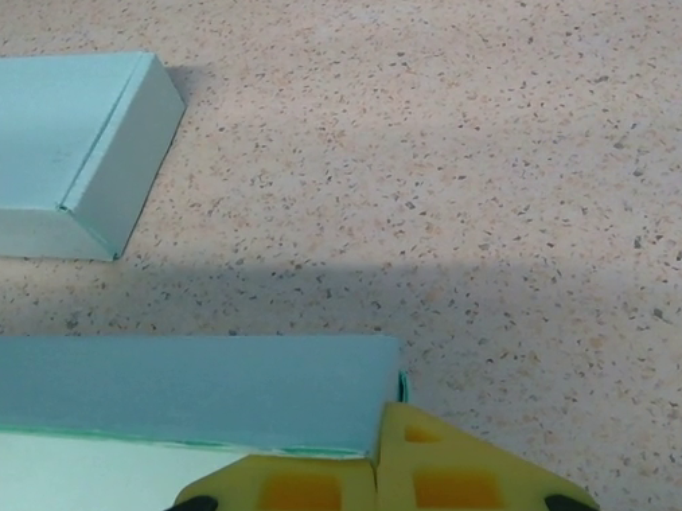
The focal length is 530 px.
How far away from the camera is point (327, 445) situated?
77mm

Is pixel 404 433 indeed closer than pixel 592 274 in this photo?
Yes

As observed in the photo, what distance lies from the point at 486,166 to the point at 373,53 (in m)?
0.11

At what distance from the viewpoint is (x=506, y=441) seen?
0.19m

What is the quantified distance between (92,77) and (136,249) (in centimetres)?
9.4

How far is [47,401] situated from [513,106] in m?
0.24

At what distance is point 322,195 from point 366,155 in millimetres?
32

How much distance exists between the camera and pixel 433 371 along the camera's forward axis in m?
0.20

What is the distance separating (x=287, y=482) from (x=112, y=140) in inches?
8.67

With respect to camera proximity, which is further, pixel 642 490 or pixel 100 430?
pixel 642 490

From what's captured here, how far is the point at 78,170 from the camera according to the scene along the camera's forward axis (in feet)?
0.80

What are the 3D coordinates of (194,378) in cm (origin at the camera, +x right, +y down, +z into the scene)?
(-2.6, 2.2, 9.6)

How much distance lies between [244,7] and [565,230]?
260 millimetres

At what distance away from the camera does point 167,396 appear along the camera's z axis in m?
0.09

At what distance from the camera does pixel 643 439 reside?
0.578 feet

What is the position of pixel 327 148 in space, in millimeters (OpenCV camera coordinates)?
(-7, -56, 273)

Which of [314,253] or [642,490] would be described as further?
[314,253]

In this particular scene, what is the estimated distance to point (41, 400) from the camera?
9.4 cm

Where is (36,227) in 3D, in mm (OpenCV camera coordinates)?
(-140, -13, 248)

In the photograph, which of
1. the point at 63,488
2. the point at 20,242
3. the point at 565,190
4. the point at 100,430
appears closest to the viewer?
the point at 100,430

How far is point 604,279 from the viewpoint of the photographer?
8.14 inches

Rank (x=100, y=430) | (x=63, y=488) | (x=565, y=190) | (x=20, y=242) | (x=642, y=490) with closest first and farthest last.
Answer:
(x=100, y=430) < (x=63, y=488) < (x=642, y=490) < (x=565, y=190) < (x=20, y=242)

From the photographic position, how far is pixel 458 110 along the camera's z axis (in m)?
0.27
